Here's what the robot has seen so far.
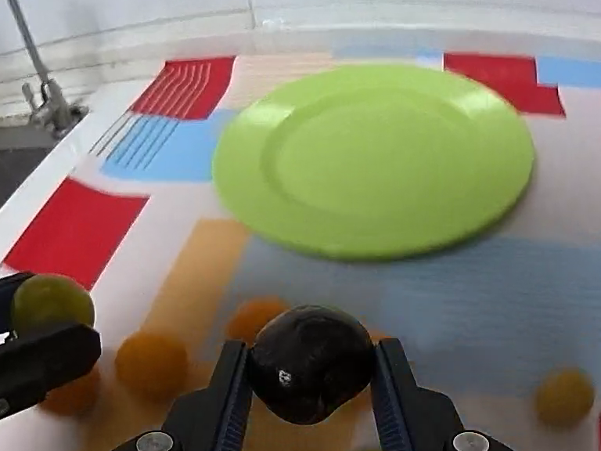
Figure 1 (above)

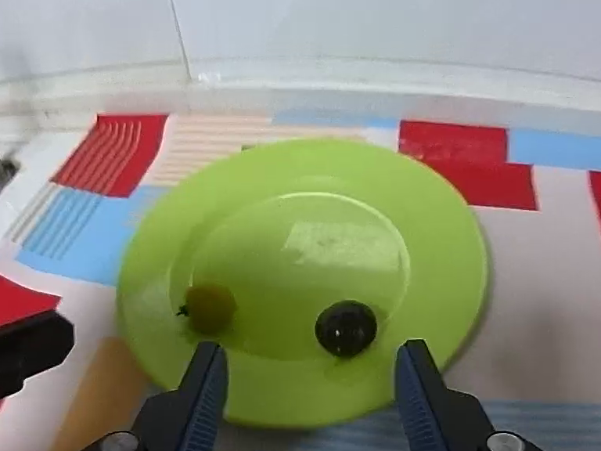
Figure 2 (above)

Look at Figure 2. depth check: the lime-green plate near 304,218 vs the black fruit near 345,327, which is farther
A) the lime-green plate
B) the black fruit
A)
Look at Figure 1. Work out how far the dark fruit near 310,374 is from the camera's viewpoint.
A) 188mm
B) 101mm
B)
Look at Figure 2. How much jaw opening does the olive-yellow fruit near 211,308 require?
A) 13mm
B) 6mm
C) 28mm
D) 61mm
C)
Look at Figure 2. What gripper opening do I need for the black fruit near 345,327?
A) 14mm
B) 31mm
B)
